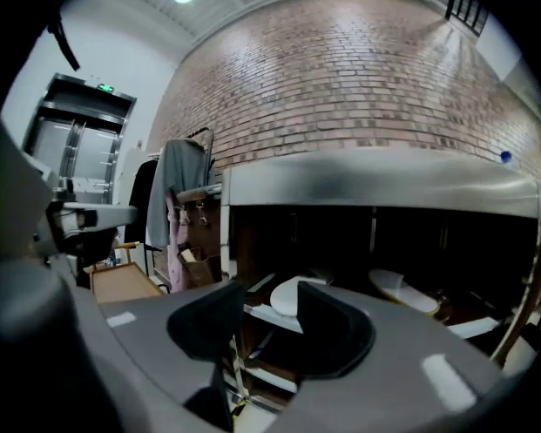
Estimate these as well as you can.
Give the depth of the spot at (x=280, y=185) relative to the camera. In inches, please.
approx. 7.6in
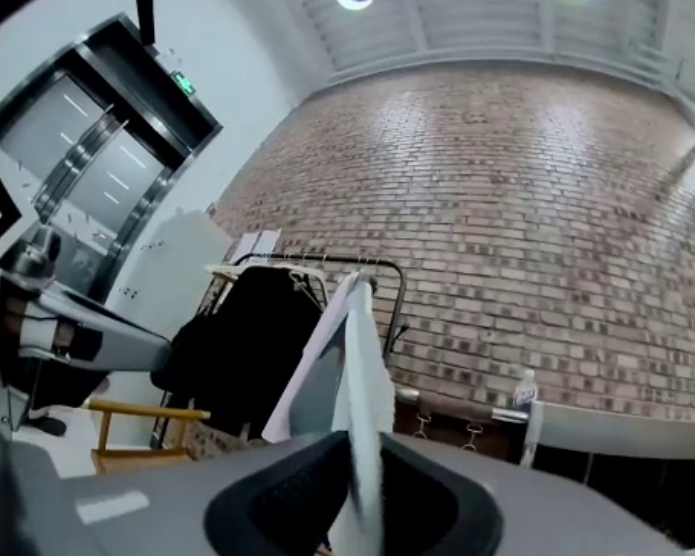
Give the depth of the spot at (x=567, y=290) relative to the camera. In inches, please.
approx. 29.6in
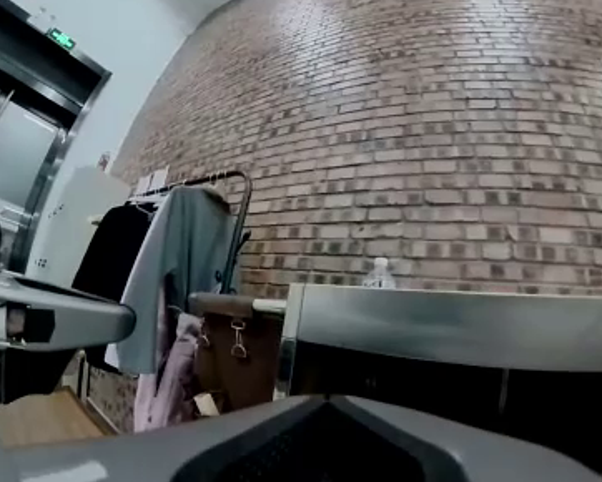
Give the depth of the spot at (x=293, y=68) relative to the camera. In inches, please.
approx. 55.6in
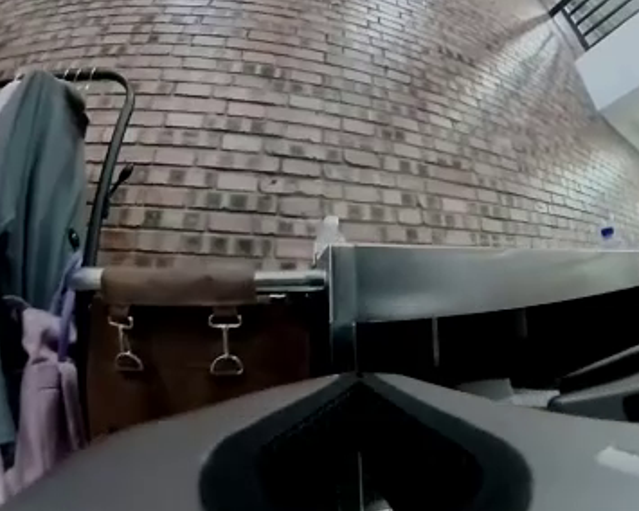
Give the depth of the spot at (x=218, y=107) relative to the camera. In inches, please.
approx. 29.9in
